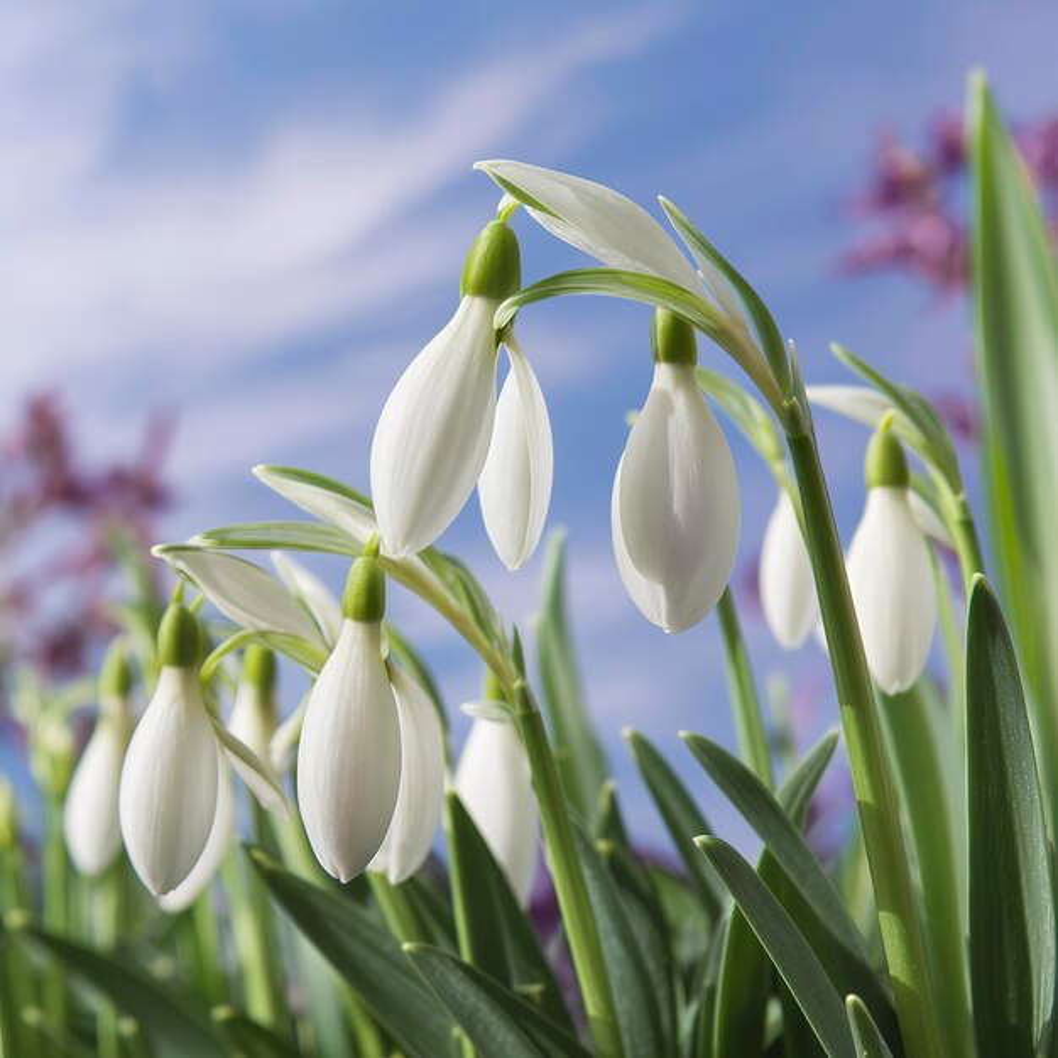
depth at the white flower bell near (445, 408) (cm):
18.7
depth at the green leaf near (1006, 847) (cm):
21.0
depth at the green stem near (568, 879) (cm):
21.3
depth at the spot at pixel (626, 534) (cm):
19.0
depth at the spot at pixel (497, 469) (cm):
20.7
depth at the spot at pixel (492, 254) (cm):
19.4
the green leaf near (1006, 847)–the green stem near (568, 879) distance (cm):
4.1
